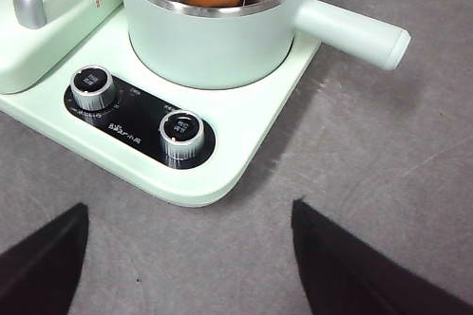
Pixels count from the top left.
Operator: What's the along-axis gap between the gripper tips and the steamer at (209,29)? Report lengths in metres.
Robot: 0.203
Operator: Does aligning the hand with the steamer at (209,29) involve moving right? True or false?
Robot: true
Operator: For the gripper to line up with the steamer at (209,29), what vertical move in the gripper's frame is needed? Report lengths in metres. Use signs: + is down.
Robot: -0.017
